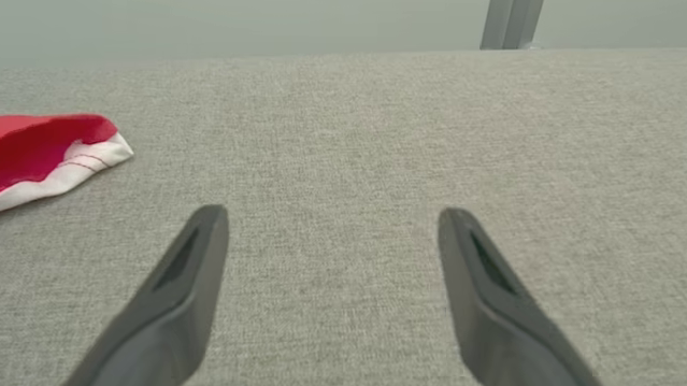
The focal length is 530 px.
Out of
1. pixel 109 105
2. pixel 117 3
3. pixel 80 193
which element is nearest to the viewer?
pixel 80 193

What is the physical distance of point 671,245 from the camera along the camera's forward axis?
0.20 metres

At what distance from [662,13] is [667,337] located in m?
0.67

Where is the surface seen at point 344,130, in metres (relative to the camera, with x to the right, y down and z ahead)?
(0.000, -0.030, 0.255)

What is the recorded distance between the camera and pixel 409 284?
17.9 centimetres

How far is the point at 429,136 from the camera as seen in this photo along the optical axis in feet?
0.83

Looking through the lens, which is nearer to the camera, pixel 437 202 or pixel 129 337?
pixel 129 337

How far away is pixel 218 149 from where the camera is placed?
0.778 feet

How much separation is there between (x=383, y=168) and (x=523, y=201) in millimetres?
59

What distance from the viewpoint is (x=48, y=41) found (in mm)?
591

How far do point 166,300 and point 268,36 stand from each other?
1.945 feet

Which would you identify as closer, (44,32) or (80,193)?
(80,193)

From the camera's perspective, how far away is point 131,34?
60.2cm

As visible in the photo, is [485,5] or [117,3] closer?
[117,3]

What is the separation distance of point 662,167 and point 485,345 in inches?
7.96

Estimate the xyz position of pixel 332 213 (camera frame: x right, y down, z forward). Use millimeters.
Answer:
(-4, 8, 204)

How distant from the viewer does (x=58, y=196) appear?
0.21m

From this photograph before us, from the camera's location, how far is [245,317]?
0.540 ft

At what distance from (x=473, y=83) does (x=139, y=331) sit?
0.899 ft

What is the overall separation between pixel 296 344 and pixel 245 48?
536 millimetres

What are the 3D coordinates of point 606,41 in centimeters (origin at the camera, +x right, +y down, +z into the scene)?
(34.6, -20.0, 71.0)

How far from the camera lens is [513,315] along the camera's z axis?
7.9cm

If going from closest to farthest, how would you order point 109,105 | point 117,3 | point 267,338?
1. point 267,338
2. point 109,105
3. point 117,3
